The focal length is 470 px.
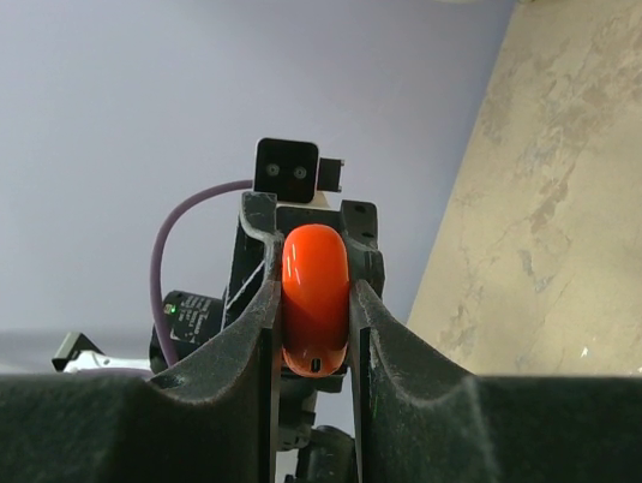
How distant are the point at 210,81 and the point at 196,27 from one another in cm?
7.9

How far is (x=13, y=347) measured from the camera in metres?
0.833

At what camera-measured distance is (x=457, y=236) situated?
644 millimetres

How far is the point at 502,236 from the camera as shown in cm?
50.9

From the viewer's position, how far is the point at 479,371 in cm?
47.9

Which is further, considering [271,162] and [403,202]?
[403,202]

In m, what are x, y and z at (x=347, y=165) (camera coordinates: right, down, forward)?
(0.042, -0.120, 0.744)

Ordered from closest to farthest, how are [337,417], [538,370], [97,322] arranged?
[538,370]
[97,322]
[337,417]

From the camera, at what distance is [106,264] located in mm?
789

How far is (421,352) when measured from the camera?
0.088 m

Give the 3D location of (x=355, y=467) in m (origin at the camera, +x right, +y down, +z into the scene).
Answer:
(0.039, 0.254, 0.527)

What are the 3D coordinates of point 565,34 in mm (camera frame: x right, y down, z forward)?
(256, -216, 485)

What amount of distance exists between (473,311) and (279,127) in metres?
0.401

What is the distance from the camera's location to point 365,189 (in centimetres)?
75.4

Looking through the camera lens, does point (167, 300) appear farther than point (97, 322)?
No

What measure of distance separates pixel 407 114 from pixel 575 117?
326 millimetres

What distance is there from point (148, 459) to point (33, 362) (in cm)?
96.4

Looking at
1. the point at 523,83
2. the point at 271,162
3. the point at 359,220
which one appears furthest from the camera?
the point at 523,83

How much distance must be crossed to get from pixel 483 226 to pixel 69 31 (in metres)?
0.652

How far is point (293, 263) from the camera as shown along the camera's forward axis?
140mm

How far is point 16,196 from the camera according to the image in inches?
29.81

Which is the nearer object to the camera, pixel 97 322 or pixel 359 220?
pixel 359 220

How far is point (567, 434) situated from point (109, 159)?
31.68 inches
